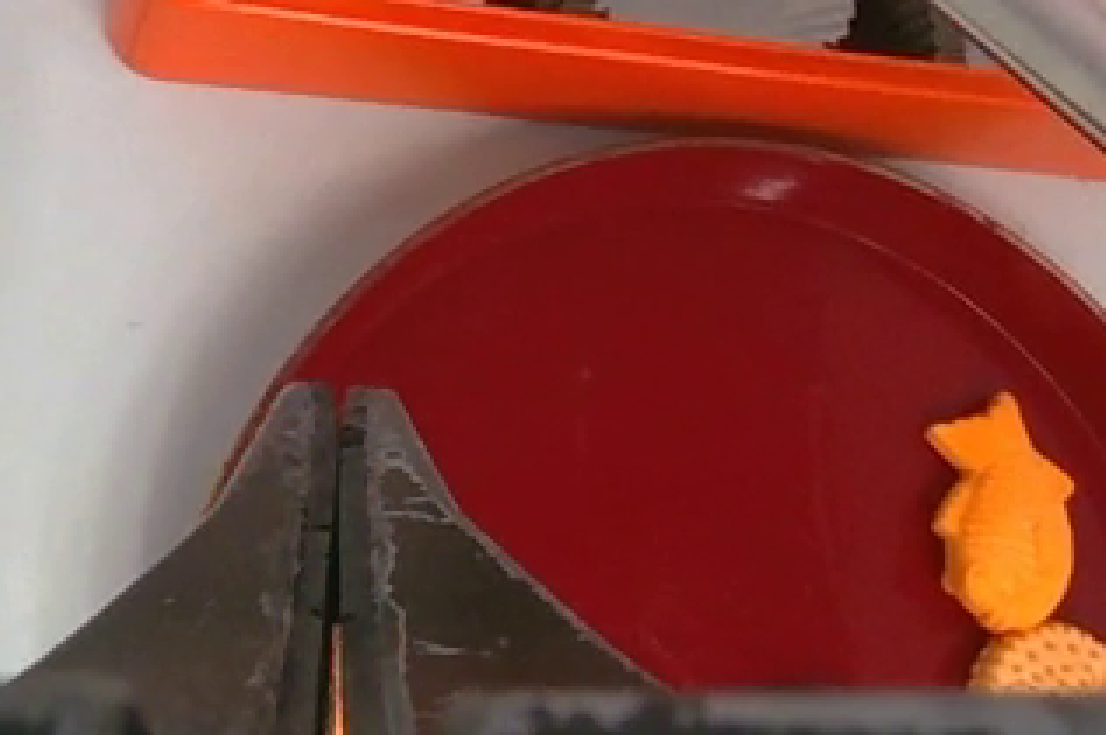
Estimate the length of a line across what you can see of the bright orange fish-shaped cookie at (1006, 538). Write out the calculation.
Real span ≈ 6.1 cm
Endpoints: (996, 400), (1013, 631)
Apparent span = √((1013 − 996)² + (631 − 400)²) = 232 px
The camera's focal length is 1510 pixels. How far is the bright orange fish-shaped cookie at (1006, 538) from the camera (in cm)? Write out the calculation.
Depth = focal length × real span ÷ apparent span = 1510 × 6.1 ÷ 232 = 39.7 cm
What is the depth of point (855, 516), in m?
0.394
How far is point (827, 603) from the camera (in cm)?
38.5
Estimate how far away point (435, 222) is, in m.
0.363
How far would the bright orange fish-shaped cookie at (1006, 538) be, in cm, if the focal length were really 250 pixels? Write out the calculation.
Depth = focal length × real span ÷ apparent span = 250 × 6.1 ÷ 232 = 6.6 cm
